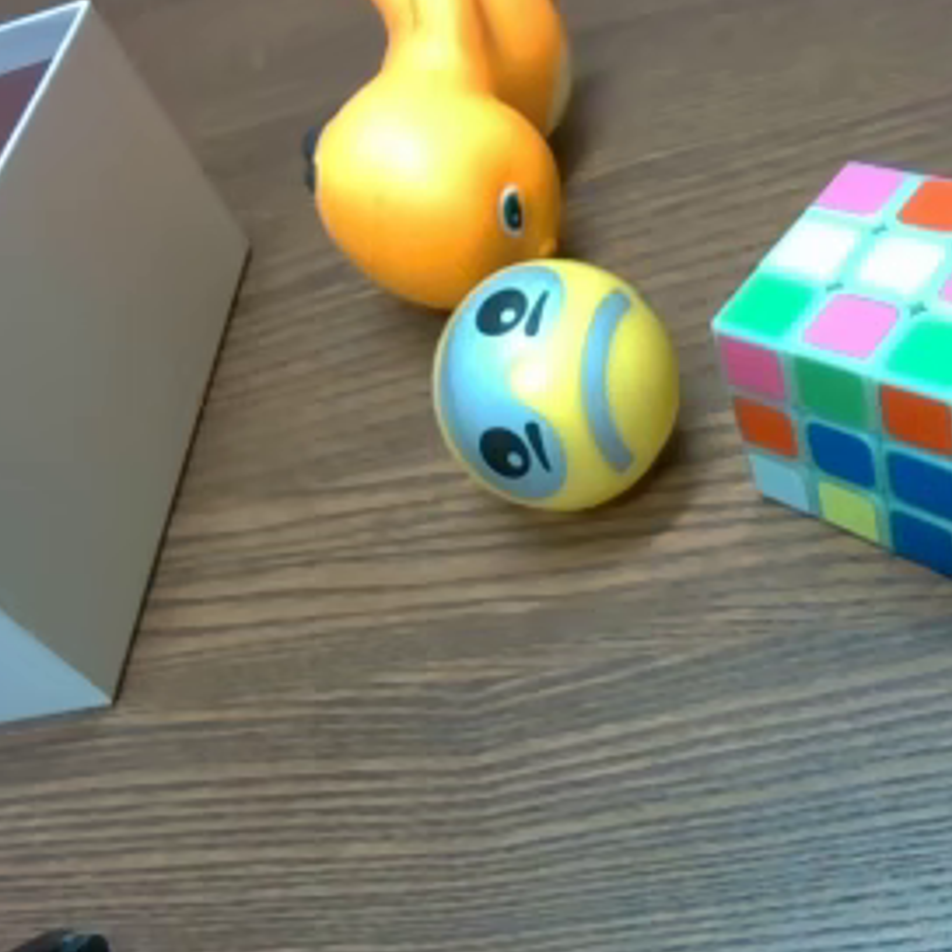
Operator: would the yellow ball be more than 33 mm across
Answer yes or no.
Robot: yes
Operator: Between the yellow ball and the orange toy, which is nearer the lens?
Robot: That would be the yellow ball.
Operator: Using depth, how far is the colour cube located at (904,330) from the orange toy located at (428,155)?
Robot: Around 154 mm.
